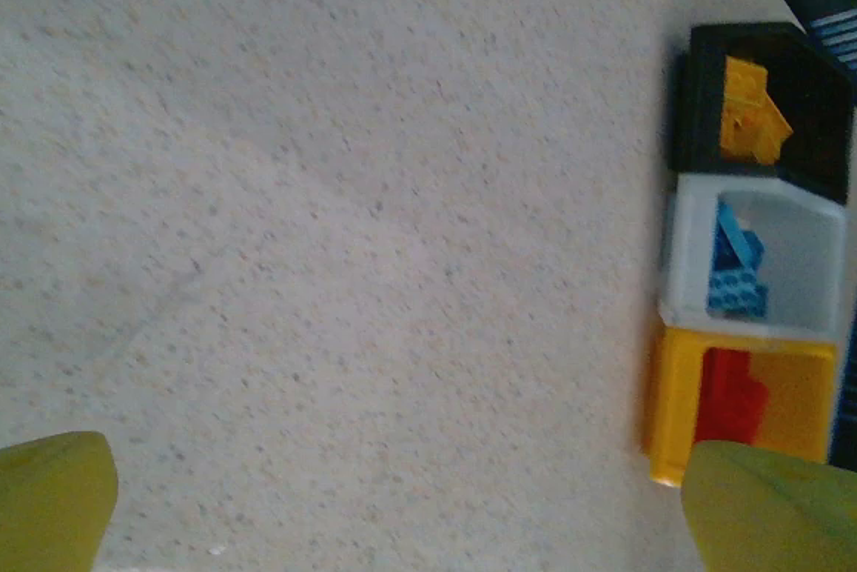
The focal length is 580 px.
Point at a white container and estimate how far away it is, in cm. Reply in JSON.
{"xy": [798, 227], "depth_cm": 51.2}
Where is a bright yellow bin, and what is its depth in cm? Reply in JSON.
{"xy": [795, 369], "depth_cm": 51.0}
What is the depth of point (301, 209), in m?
0.304
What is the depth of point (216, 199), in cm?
27.9
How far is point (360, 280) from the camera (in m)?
0.325
